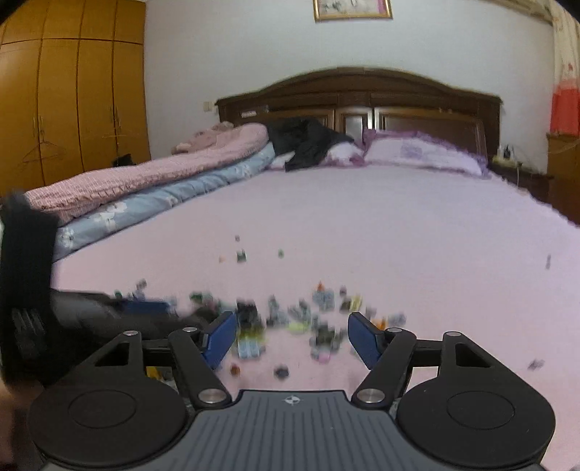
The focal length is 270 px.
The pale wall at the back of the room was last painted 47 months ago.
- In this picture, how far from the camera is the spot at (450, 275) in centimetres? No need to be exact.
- 29 centimetres
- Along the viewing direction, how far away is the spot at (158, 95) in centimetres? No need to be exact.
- 207 centimetres
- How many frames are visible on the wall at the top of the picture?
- There is one frame visible on the wall.
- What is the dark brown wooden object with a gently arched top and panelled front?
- A bed headboard
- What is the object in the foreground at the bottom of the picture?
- It is a black video game controller.
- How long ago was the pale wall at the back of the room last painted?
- 47 months ago
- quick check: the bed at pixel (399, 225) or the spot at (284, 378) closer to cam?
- The spot at (284, 378)
